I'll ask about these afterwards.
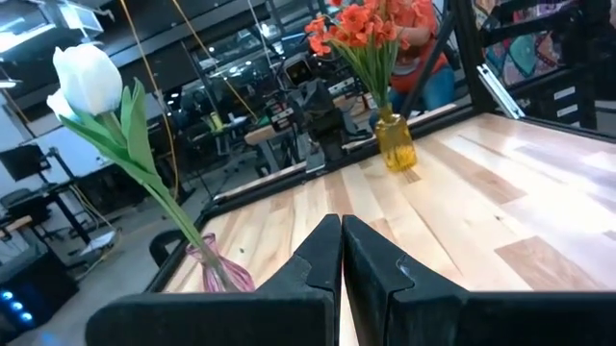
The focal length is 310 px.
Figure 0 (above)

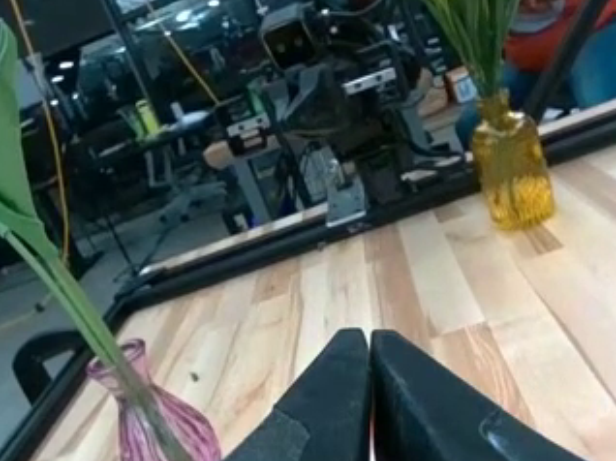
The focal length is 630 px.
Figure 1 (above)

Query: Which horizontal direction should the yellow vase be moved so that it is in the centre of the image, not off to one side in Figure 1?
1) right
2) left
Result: 2
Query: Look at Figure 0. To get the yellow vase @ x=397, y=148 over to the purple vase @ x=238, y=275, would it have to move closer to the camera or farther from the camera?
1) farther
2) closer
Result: 2
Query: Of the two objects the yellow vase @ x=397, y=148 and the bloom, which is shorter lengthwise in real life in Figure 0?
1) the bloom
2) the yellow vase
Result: 1
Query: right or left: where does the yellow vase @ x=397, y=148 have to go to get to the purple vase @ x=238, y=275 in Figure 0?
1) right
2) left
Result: 2
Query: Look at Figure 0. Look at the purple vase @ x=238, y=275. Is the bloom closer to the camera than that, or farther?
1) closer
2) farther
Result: 1
